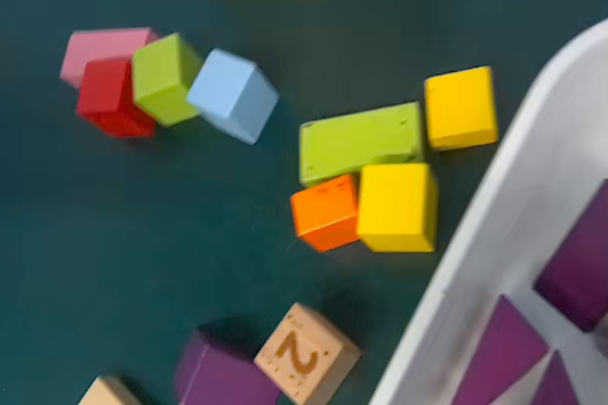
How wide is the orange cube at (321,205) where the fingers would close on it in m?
0.029 metres
